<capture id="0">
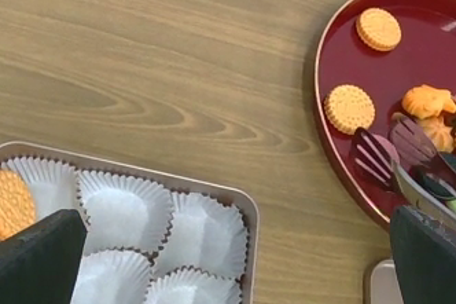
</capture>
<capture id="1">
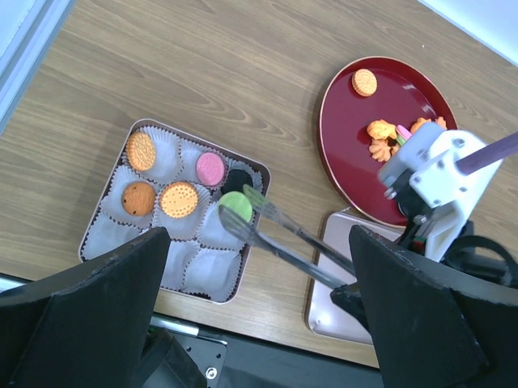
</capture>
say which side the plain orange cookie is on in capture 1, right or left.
Left.
